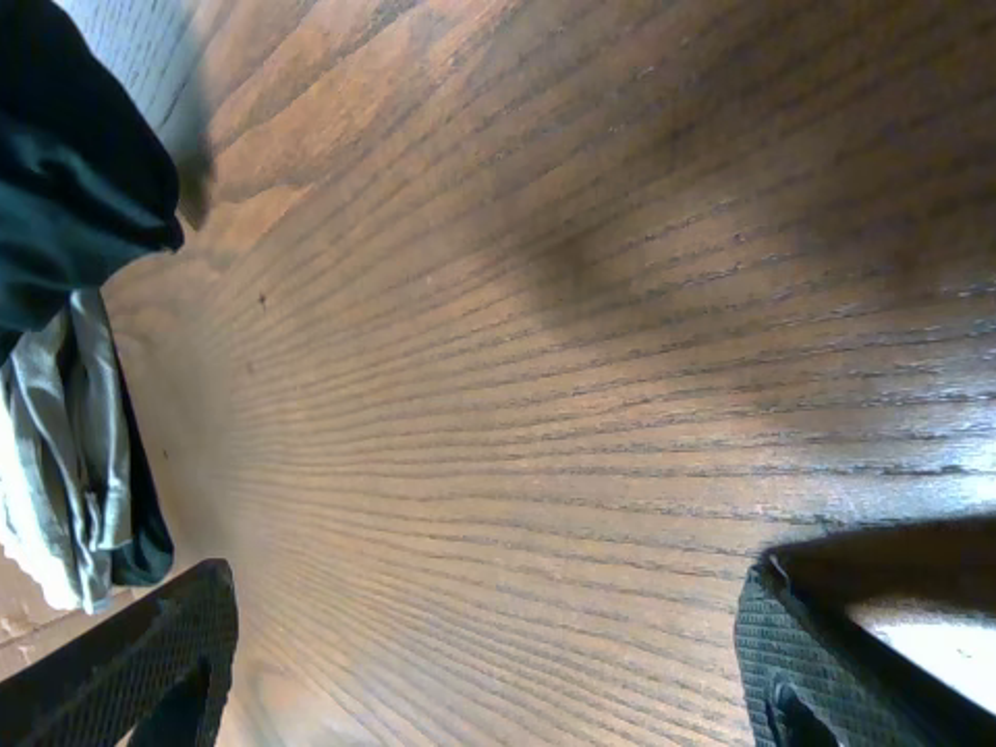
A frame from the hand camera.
To be aimed dead at the dark cloth @ (5, 177), I should move in my camera view up.
To center on the dark cloth @ (5, 177), the arm must translate left.
